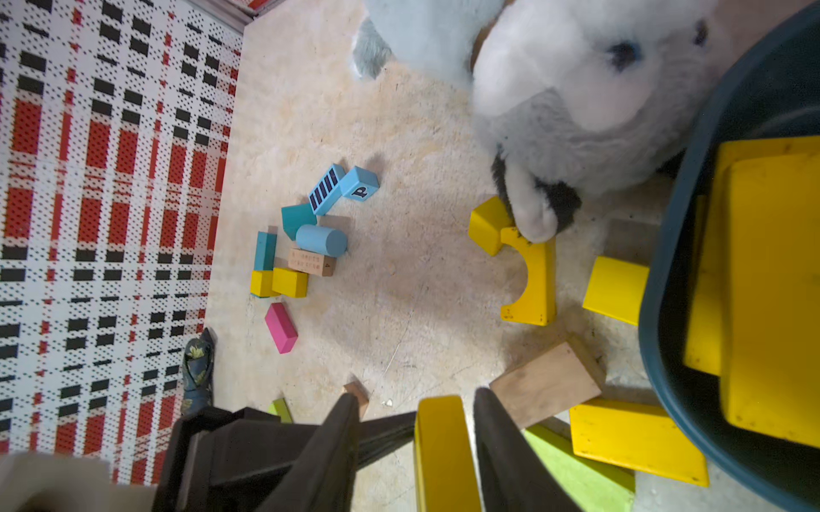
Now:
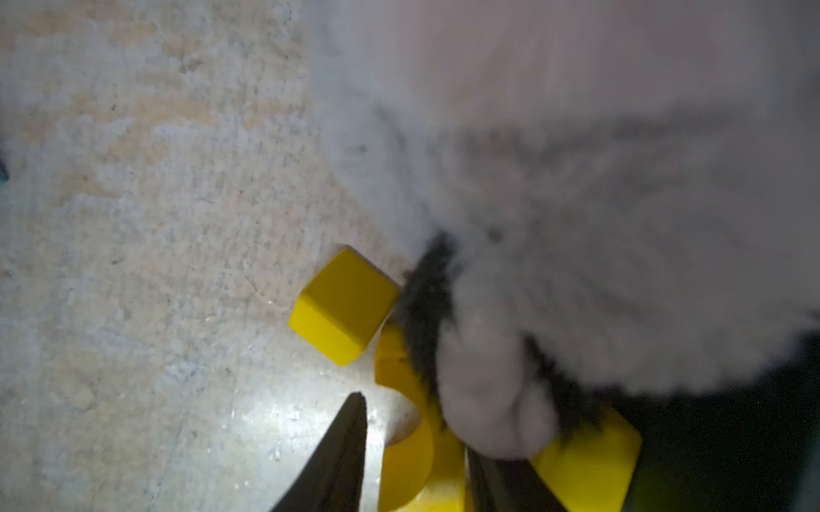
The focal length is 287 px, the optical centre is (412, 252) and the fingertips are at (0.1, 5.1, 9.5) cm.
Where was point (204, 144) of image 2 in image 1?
[439, 160]
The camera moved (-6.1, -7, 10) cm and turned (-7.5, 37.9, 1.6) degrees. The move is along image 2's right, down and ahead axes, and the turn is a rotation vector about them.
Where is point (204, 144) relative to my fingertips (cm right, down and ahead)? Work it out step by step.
Match in image 1: (439, 160)
Lens distortion: small, but non-square pixels can throw off triangulation
Depth by eye ≈ 11.1 cm
Right of the camera ≈ -8.1 cm
Down from the camera ≈ -3.9 cm
Offset = (right, down, depth) − fingertips = (-8.1, -3.9, 11.1) − (0.1, 5.1, 9.5) = (-8.2, -9.0, 1.6) cm
Between the fingers? no
